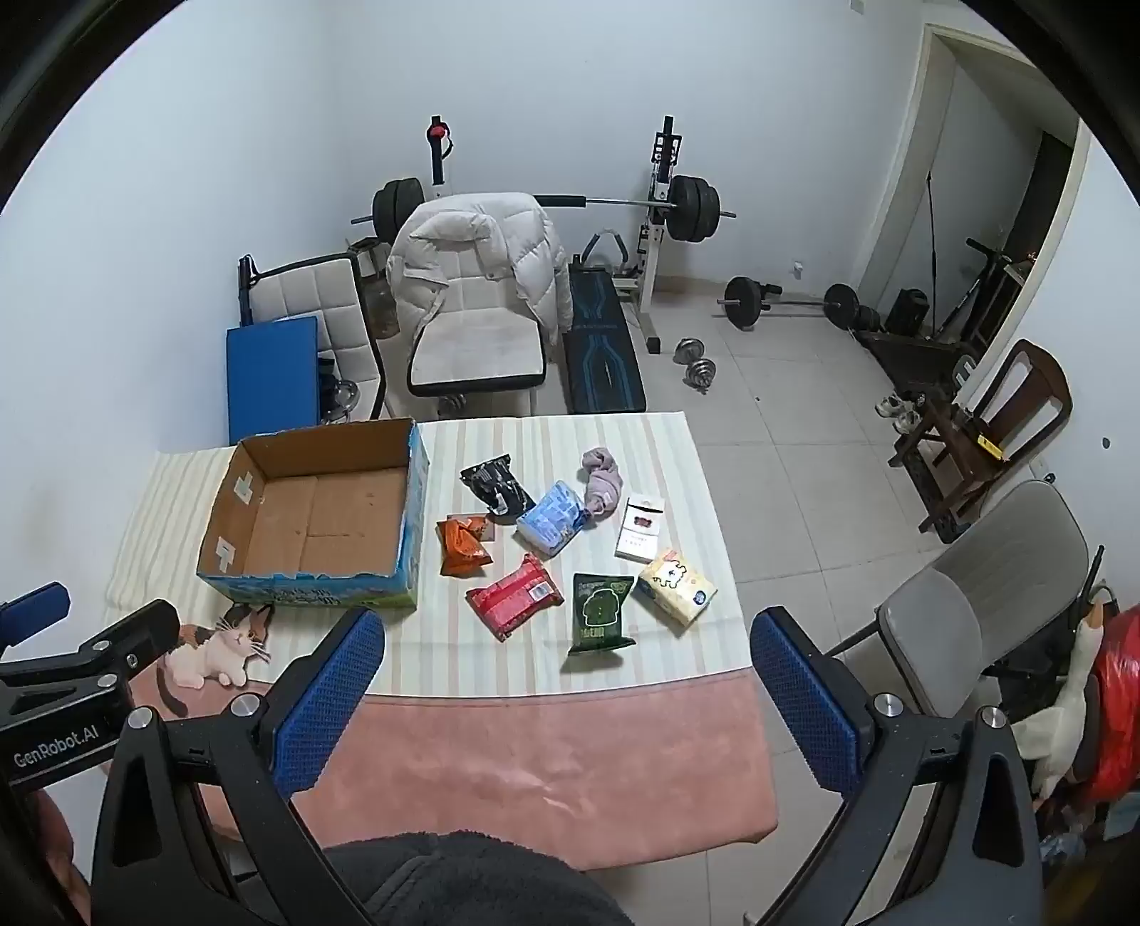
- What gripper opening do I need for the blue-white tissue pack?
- Maybe 0.069 metres.
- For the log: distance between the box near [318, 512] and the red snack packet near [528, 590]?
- Best guess: 0.365 metres.
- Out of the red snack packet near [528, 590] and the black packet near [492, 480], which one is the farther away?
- the black packet
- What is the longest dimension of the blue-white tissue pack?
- Best guess, 0.100 metres.
